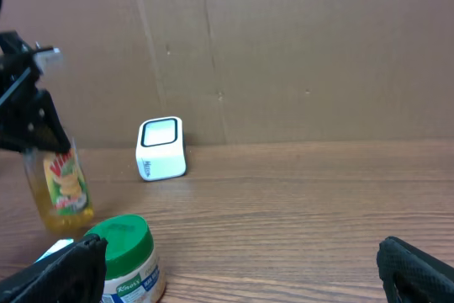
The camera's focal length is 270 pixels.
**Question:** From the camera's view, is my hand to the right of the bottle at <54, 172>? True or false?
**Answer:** True

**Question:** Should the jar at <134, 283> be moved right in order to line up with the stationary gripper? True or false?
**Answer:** True

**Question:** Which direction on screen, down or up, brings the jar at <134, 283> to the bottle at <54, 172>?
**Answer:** Up

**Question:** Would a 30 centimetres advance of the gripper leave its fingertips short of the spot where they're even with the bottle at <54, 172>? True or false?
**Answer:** False

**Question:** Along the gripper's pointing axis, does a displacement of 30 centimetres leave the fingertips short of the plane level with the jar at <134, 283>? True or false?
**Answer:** False

